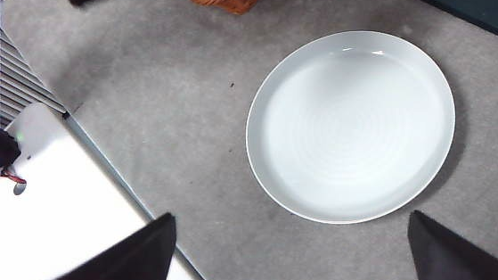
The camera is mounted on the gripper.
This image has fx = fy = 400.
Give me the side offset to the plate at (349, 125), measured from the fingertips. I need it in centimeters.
Right by 5.2 centimeters.
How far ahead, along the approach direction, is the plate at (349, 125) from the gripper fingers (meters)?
0.237 meters.
